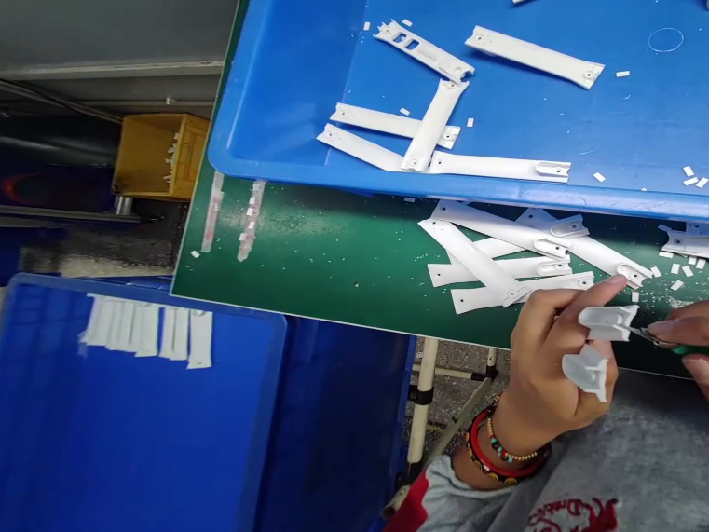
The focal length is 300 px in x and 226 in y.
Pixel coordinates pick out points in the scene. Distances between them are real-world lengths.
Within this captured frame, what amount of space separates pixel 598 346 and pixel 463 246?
0.133 meters

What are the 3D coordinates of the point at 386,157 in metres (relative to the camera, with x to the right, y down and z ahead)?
(0.019, -0.113, 0.253)

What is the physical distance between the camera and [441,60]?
22.7 cm

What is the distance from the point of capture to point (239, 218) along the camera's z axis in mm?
378

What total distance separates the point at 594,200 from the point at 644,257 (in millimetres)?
94

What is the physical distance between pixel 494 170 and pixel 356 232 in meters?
0.142

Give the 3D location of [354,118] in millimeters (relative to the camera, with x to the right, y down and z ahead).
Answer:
(-3, -160, 270)

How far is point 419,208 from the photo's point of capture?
10.21 inches

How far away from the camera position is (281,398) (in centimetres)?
39.9

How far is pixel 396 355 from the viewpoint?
23.83 inches

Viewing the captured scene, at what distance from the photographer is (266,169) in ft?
0.766

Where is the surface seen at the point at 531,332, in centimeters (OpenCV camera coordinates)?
(8.2, 4.8, 14.0)

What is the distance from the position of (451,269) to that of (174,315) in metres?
0.469

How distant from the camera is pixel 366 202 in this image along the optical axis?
29.0cm

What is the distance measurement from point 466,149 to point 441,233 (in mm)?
90

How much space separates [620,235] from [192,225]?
0.409 m

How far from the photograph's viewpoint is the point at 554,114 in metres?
0.179

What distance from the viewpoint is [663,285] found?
0.144 m
